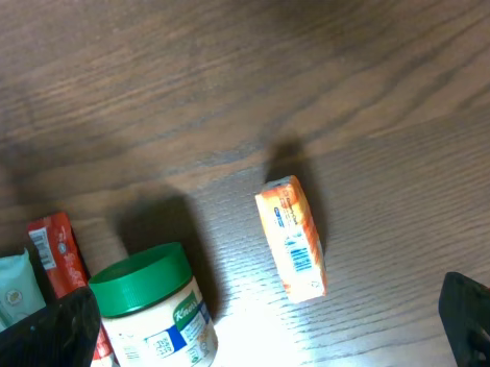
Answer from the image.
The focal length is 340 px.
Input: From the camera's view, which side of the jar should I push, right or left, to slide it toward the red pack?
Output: Right
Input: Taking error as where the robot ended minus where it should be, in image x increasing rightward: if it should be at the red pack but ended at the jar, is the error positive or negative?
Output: Positive
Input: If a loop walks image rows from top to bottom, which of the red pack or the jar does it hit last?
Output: The jar
